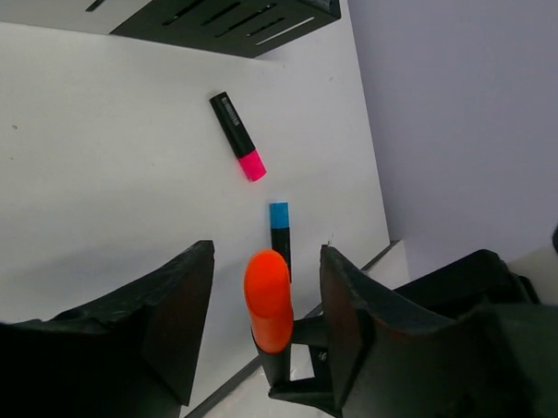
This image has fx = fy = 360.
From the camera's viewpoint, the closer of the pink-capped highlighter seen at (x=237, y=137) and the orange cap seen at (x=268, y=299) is the orange cap.
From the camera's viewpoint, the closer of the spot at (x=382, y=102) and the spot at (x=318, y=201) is the spot at (x=318, y=201).
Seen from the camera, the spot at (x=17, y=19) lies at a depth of 25.2cm.
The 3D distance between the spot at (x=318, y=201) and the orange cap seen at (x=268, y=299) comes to 42.9cm.
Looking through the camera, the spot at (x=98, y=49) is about 30.2cm away.
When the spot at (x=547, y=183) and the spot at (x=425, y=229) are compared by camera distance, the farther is the spot at (x=425, y=229).
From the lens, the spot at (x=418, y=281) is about 18.9cm away.
